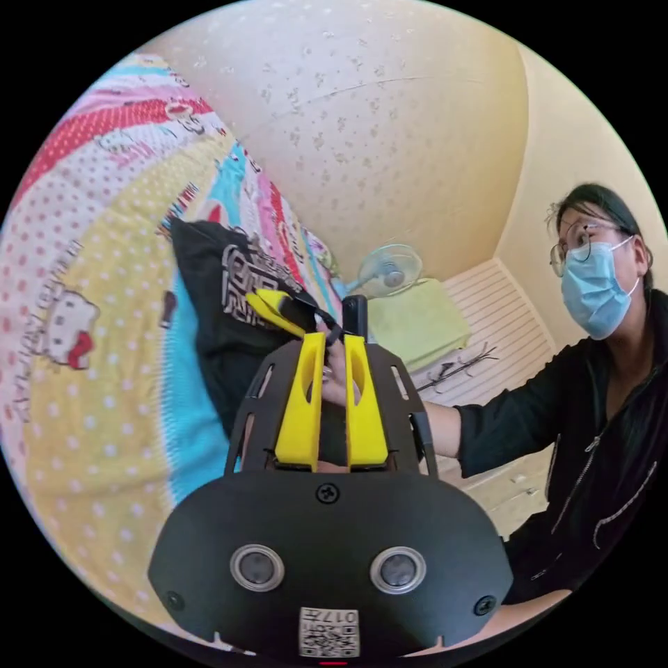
* **deeper of pixel (449, 315) and pixel (220, 327):** pixel (449, 315)
* **direct distance pixel (315, 275)–pixel (382, 323):** 148 centimeters
* **pixel (315, 275) range from camera:** 98 centimeters
* **viewer distance to pixel (492, 253):** 237 centimeters
* **straight-line distance pixel (492, 253) to pixel (458, 301):** 112 centimeters
* **depth at pixel (363, 227):** 146 centimeters
* **depth at pixel (382, 323):** 230 centimeters
* **distance from camera to pixel (458, 301):** 252 centimeters
